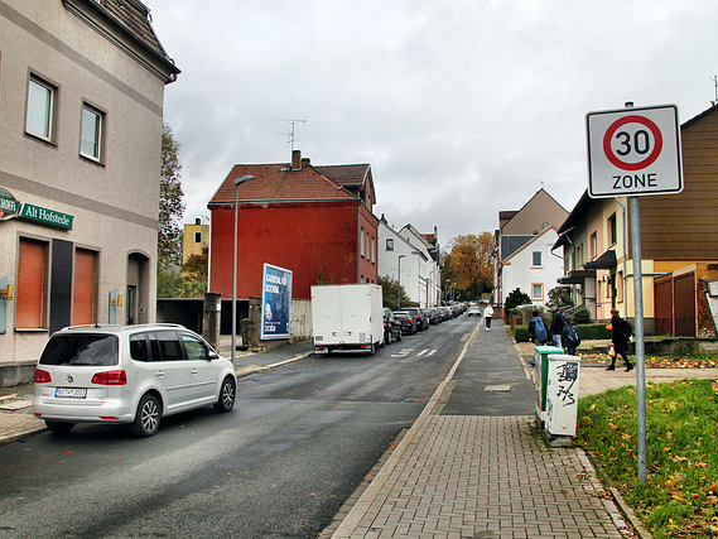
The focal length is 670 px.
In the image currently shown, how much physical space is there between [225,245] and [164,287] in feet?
43.2

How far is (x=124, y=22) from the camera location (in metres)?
17.7

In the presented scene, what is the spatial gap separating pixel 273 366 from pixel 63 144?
363 inches

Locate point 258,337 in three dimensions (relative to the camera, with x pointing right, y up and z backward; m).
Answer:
(-3.87, -2.61, -25.50)

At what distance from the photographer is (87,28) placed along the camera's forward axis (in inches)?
642

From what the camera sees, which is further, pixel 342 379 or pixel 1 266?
pixel 342 379

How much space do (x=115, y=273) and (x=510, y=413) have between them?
36.0ft

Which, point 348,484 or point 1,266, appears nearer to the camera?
point 348,484

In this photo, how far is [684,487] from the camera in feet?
19.1

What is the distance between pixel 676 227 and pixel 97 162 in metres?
20.9

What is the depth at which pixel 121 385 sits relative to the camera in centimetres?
920

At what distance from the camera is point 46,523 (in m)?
5.58

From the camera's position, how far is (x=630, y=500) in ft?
18.8

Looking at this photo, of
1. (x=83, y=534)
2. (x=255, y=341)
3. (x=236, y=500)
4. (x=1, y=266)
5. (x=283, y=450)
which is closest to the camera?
(x=83, y=534)

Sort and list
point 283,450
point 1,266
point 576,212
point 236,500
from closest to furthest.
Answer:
point 236,500 < point 283,450 < point 1,266 < point 576,212

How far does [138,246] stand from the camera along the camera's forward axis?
18.4 meters

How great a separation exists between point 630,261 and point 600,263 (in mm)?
3000

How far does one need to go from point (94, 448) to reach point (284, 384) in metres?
7.94

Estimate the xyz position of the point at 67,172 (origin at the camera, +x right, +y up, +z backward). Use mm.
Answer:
(-6837, 2277, -15489)

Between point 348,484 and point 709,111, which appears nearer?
point 348,484

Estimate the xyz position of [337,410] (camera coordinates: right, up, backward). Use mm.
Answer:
(-396, -2588, -12228)

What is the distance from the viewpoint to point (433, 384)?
16.3 m

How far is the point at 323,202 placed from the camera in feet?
137
